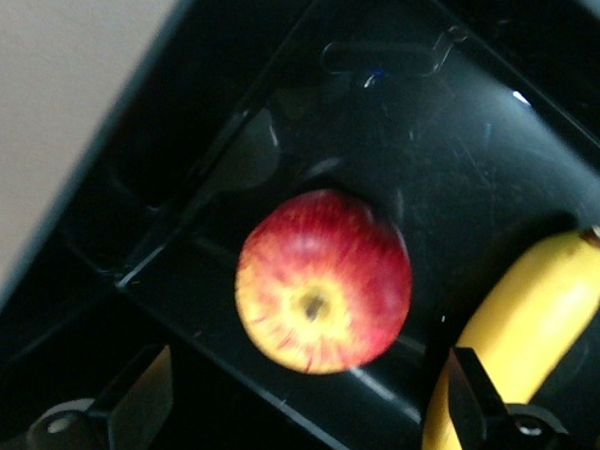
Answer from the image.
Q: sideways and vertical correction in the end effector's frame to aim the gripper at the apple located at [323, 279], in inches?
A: Right: 0.2 inches, then up: 1.2 inches.
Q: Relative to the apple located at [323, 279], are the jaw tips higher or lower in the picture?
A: Lower.
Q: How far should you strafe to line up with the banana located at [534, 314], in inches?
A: Right: 3.7 inches.
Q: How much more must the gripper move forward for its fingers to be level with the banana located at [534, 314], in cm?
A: 4.0 centimetres.
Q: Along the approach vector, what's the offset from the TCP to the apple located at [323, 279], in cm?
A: 1.4 centimetres.
